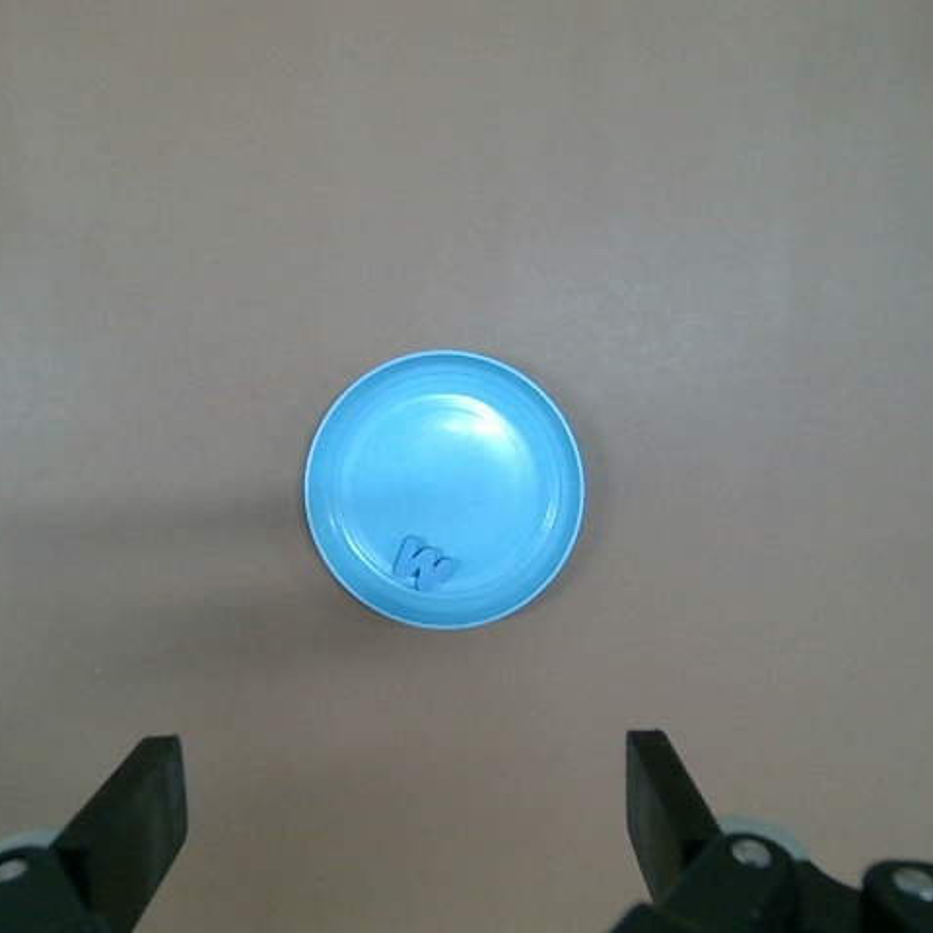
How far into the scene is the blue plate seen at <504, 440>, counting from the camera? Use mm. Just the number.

545

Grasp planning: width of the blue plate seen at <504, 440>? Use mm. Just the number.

197

